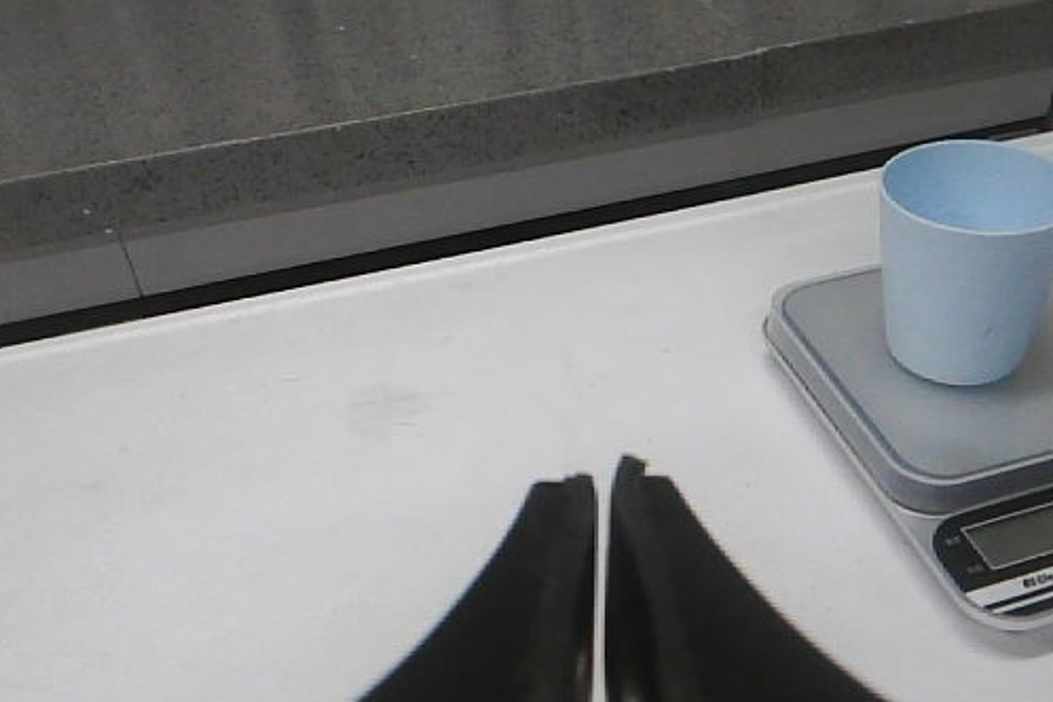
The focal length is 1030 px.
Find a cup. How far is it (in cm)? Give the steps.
Pixel: (944, 299)
Edges: (981, 142), (981, 383)
Size in pixels = 383 - 142 = 241 px
Real size: about 10.0 cm
Distance from the camera = focal length * real size / size in pixels = 1030 * 10.0 / 241 = 42.7 cm
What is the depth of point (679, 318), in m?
0.55
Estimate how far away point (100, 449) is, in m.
0.50
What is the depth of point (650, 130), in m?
0.61
